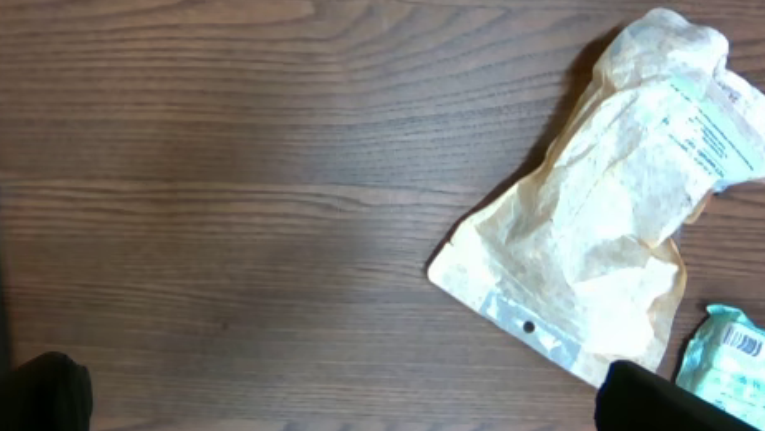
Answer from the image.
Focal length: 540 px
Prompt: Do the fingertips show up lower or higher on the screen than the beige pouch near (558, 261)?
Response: In the shot, the fingertips appear lower than the beige pouch near (558, 261).

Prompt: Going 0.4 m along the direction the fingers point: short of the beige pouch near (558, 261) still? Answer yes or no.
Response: No.

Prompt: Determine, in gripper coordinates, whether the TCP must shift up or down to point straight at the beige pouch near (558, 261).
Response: Go down.

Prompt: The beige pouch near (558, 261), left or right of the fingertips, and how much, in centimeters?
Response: It's 13.6 cm to the right.

